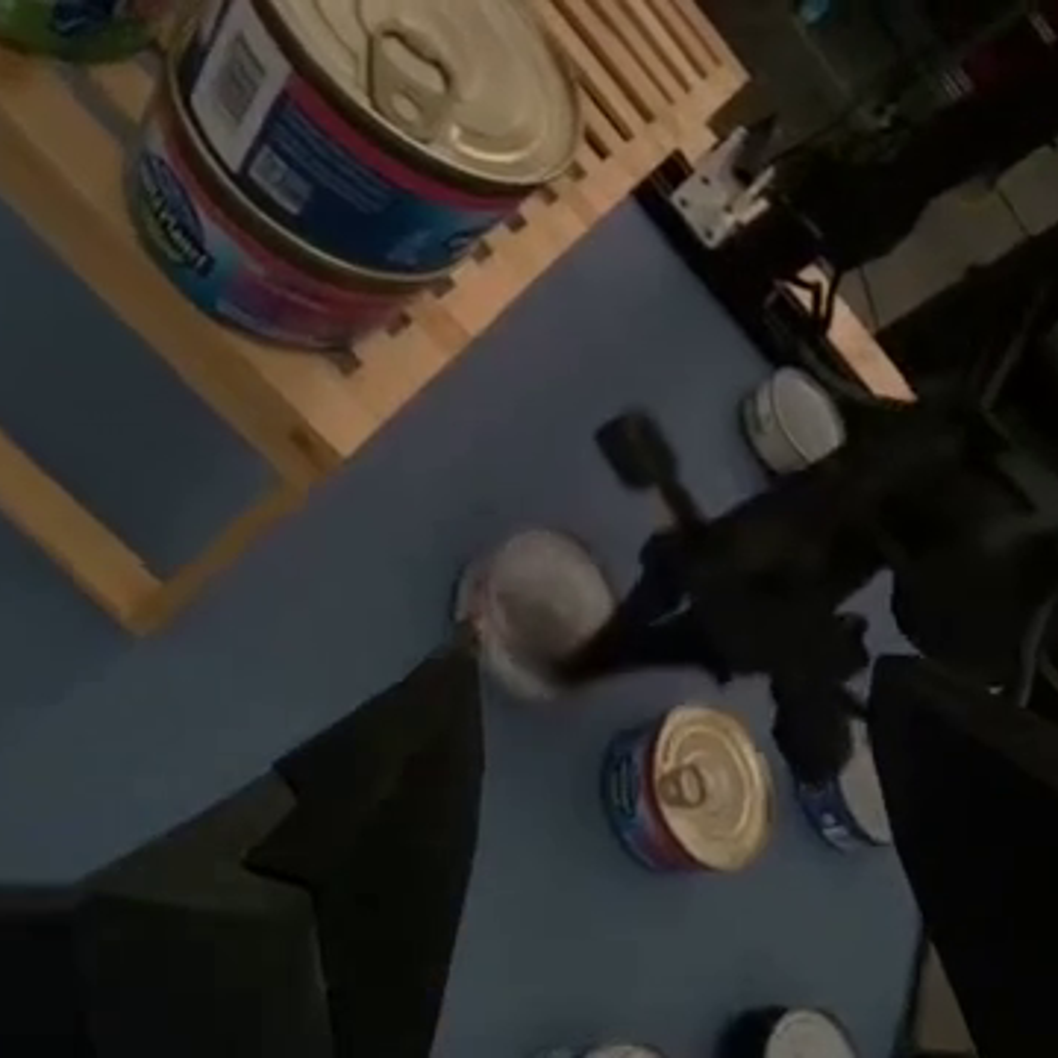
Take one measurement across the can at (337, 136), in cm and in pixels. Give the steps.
Real size ≈ 8.4 cm
Endpoints: (201, 136), (577, 136)
Apparent size = 577 - 201 = 376 px
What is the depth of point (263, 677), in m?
0.397
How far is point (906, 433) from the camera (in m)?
0.390
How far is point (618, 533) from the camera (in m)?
0.574
